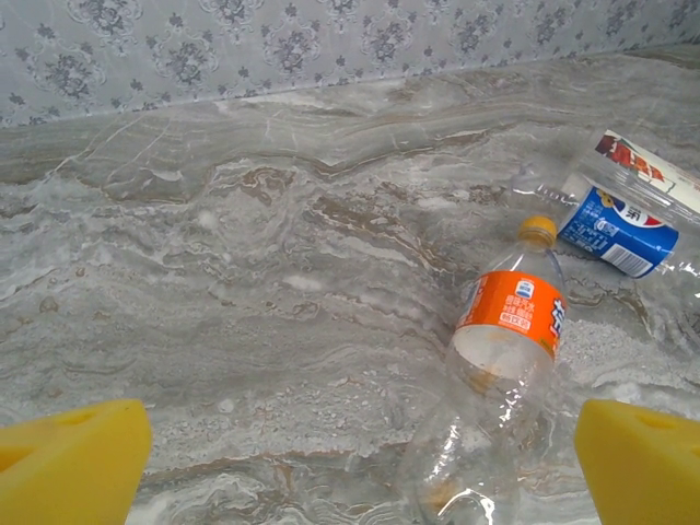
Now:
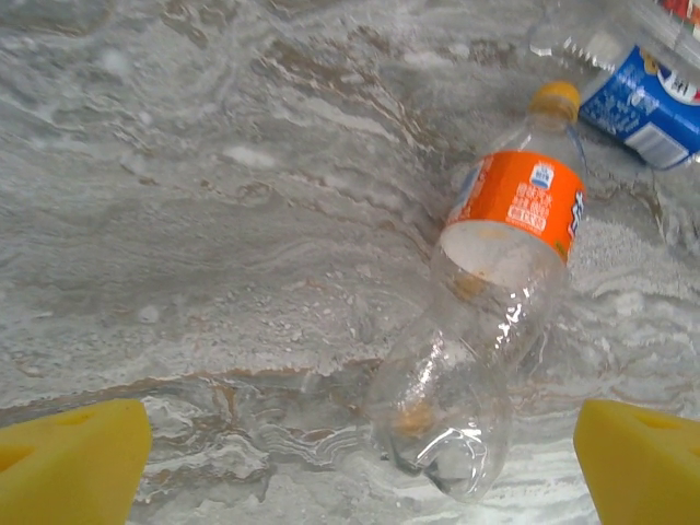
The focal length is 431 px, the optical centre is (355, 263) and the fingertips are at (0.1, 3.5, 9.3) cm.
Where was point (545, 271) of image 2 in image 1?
[534, 363]
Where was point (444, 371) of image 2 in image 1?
[461, 449]
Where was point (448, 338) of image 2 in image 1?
[464, 422]
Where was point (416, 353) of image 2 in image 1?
[438, 436]
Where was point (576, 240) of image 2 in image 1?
[572, 338]
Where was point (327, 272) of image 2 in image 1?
[364, 371]
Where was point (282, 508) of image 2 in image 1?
out of view
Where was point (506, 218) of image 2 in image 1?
[499, 321]
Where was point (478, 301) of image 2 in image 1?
[484, 388]
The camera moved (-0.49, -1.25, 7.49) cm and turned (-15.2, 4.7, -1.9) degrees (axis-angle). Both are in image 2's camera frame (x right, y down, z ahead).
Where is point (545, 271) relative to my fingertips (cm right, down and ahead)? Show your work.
Match in image 1: (534, 363)
Lens distortion: small
Without the rotation = (534, 363) rotated by (15.2, -4.7, 1.9) degrees = (488, 251)
Parallax in x = 488 − 545 = -57 px
Pixels from centre = 488 − 355 = 133 px
Depth = (focal length × move right − pixels from centre × move ahead) / parallax = (431 × (-0.49) − 133 × 7.49) / (-57) = (-211.19 − 996.17) / (-57) = -1207.36 / (-57) = 21.2 cm
Right of the camera = (x − centre x) × depth / focal length = (545 − 355) × 21.2 / 431 = 9.3 cm
Down from the camera = (y − centre y) × depth / focal length = (271 − 263) × 21.2 / 431 = 0.4 cm
Offset = (right, down, depth) − fingertips = (9.3, 0.4, 21.2) − (0.1, 3.5, 9.3) = (9.2, -3.1, 11.9) cm
Would the fingertips close on that exact spot? no
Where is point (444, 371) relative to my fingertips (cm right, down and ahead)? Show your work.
Match in image 1: (461, 449)
Lens distortion: small
Without the rotation = (461, 449) rotated by (15.2, -4.7, 1.9) degrees = (414, 325)
Parallax in y = 325 − 371 = -46 px
Pixels from centre = 325 − 263 = 62 px
Depth = (focal length × move down − pixels from centre × move ahead) / parallax = (431 × (-1.25) − 62 × 7.49) / (-46) = (-538.75 − 464.38) / (-46) = -1003.13 / (-46) = 21.8 cm
Right of the camera = (x − centre x) × depth / focal length = (444 − 355) × 21.8 / 431 = 4.5 cm
Down from the camera = (y − centre y) × depth / focal length = (371 − 263) × 21.8 / 431 = 5.5 cm
Offset = (right, down, depth) − fingertips = (4.5, 5.5, 21.8) − (0.1, 3.5, 9.3) = (4.4, 2.0, 12.5) cm
Would the fingertips close on that exact spot? no
